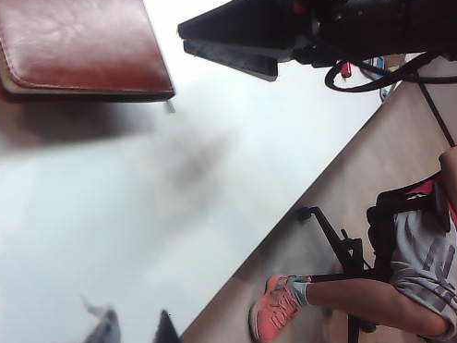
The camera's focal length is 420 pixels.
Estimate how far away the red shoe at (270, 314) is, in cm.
151.3
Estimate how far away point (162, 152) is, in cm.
37.4
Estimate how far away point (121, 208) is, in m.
0.320
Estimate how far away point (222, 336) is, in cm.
133.6
